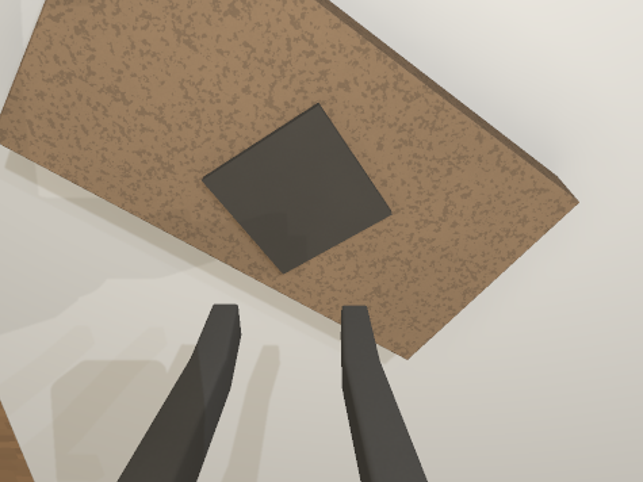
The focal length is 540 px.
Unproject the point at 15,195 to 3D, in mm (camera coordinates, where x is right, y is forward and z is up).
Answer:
(-133, 235, 20)

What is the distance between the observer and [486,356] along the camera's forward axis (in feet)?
0.96

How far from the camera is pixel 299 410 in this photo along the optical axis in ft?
1.03

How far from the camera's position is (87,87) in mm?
184

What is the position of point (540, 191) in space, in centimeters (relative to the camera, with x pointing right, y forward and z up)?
(8.5, 20.8, 1.9)

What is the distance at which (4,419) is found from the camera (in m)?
1.56

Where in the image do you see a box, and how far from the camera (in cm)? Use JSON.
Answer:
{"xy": [233, 65], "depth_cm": 18.1}

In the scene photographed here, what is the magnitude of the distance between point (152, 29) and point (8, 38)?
66mm

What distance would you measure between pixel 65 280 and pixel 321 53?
0.17 m

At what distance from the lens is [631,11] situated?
0.20 m

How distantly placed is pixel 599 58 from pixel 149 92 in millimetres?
168

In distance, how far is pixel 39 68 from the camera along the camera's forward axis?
18.0cm

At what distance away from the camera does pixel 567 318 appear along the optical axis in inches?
10.92

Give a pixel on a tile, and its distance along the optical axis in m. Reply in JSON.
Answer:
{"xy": [298, 190], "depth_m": 0.203}

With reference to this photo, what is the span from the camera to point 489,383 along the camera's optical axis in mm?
303
